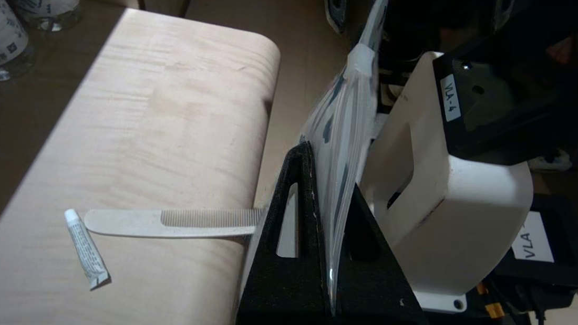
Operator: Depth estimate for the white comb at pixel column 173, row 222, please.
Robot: 30.2 cm.
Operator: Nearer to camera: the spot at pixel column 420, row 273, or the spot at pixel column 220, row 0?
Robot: The spot at pixel column 420, row 273.
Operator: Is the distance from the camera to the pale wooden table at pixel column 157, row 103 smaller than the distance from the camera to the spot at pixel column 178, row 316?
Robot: No.
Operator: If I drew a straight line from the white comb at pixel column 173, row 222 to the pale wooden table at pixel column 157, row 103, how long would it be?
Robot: 14.2 cm.
